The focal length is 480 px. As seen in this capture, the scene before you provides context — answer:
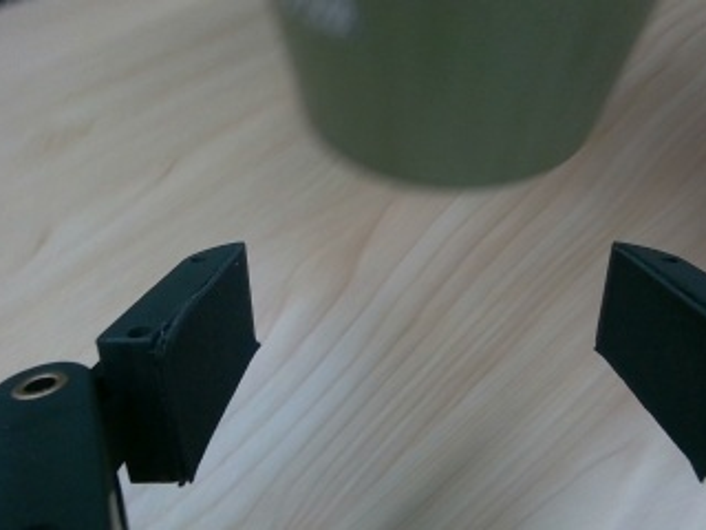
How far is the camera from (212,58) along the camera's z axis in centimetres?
30.2

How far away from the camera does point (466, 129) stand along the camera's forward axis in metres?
0.19

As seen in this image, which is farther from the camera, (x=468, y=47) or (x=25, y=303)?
(x=25, y=303)

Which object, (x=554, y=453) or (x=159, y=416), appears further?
(x=554, y=453)

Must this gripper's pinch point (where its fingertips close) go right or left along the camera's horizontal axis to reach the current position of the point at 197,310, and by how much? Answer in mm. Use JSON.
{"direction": "left", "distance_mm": 42}

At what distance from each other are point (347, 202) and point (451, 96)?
6.6 centimetres

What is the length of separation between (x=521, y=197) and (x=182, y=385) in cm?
17.9

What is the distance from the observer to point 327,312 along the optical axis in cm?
18.7

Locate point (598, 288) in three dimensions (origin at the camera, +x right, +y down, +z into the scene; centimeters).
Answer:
(9.7, 0.9, 18.1)

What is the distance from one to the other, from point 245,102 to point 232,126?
0.071 ft

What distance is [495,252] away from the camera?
0.641 feet

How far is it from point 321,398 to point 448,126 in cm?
11.6

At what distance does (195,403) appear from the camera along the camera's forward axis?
0.250ft

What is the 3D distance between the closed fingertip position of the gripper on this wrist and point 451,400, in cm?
6.5

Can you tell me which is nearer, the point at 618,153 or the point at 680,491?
the point at 680,491

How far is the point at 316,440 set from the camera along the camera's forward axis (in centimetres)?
16.0

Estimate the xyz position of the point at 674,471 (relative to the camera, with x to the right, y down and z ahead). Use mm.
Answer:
(101, 65, 142)

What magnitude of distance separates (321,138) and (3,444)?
20.9 centimetres

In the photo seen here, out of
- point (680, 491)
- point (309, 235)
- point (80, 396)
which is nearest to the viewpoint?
point (80, 396)

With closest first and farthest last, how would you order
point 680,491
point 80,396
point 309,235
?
point 80,396
point 680,491
point 309,235

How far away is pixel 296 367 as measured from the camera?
0.18 meters

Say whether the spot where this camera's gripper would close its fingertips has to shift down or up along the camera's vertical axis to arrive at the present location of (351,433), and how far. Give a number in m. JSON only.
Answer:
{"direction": "down", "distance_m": 0.049}

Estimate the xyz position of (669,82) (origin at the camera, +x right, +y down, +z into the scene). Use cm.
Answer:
(17.6, -10.1, 25.2)

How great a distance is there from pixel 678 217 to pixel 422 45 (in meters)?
0.13

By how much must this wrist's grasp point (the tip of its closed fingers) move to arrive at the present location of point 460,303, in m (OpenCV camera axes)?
(0.024, 0.007, 0.071)

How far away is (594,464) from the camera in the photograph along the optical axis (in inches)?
5.74

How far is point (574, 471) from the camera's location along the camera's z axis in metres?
0.14
